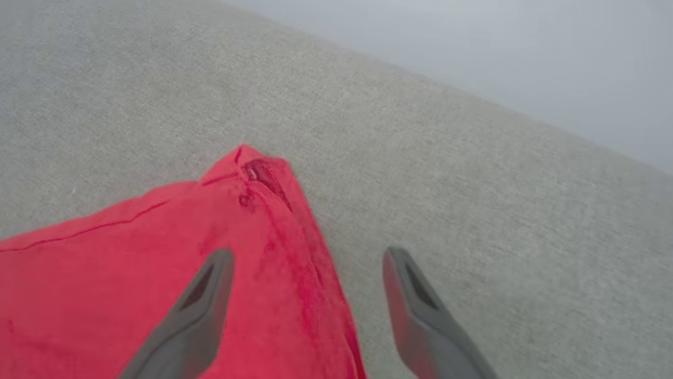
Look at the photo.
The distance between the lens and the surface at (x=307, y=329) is 19.6 cm.
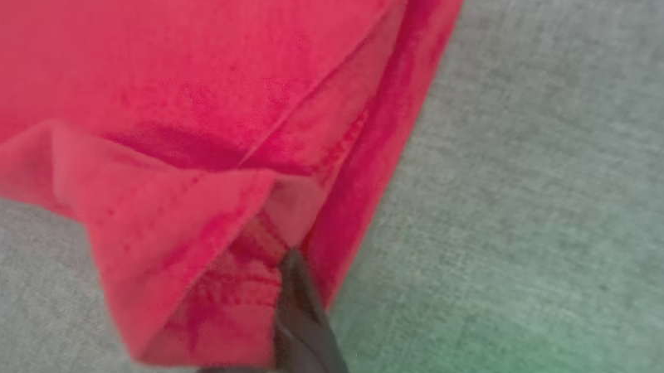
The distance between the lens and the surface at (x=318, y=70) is 9.6 cm.
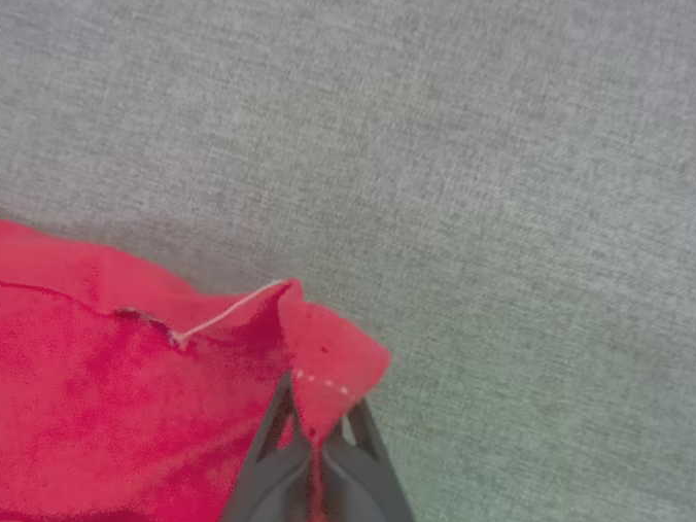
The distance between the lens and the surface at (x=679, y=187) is 14.2 cm.
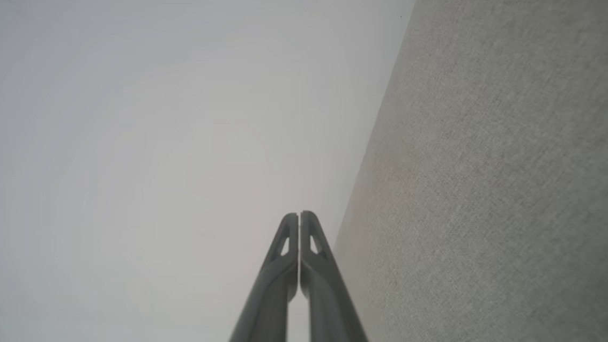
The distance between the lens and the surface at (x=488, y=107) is 17.7 cm.
